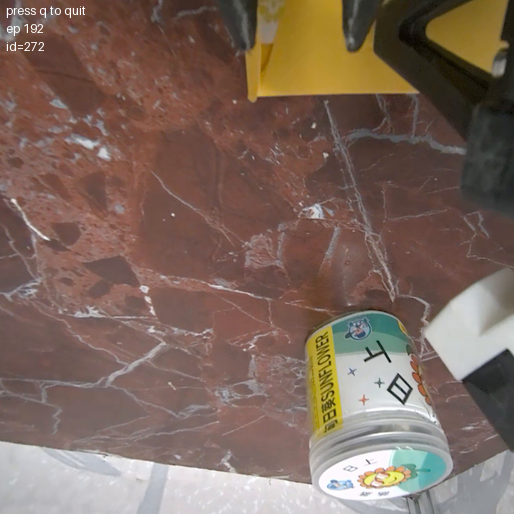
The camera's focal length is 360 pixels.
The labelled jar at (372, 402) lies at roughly 20.3 cm from the camera.
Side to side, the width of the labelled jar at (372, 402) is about 7.3 cm.
